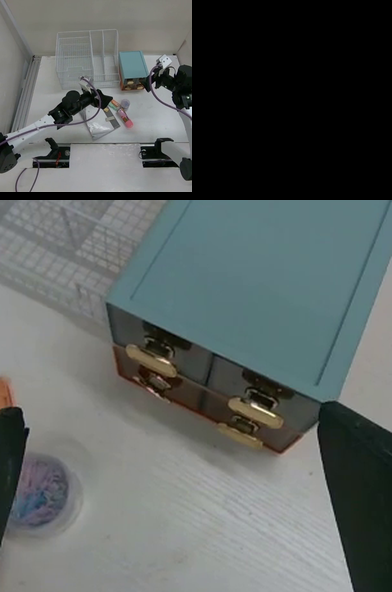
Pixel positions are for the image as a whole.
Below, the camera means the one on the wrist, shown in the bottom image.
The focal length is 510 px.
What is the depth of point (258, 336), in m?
0.332
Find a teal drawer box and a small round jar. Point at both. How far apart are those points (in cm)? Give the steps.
Teal drawer box: pixel (270, 231), depth ≈ 36.7 cm
Small round jar: pixel (42, 493), depth ≈ 38.2 cm
Gap in the image plane ≈ 25.7 cm
Depth gap = 38.2 - 36.7 = 1.5 cm
Distance = √(gap in the image plane² + depth gap²) = √(25.7² + 1.5²) = 25.7 cm
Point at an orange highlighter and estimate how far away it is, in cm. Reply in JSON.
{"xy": [0, 391], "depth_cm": 44.7}
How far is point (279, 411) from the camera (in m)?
0.355
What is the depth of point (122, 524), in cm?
41.8
